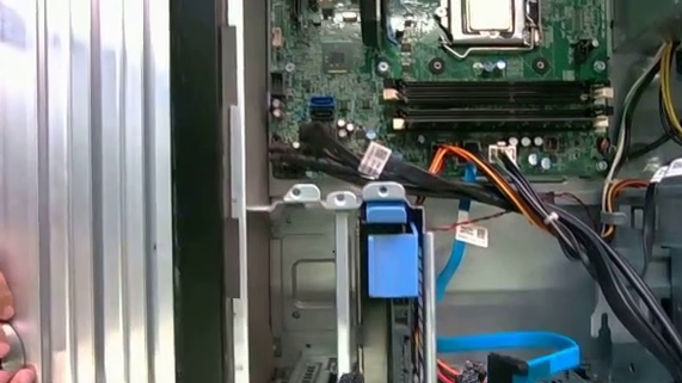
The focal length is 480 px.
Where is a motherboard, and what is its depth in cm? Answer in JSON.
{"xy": [425, 32], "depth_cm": 33.9}
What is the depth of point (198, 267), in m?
0.180
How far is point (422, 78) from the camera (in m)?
0.338
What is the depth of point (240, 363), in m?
0.188
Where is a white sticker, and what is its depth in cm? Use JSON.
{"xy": [375, 158], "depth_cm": 26.7}
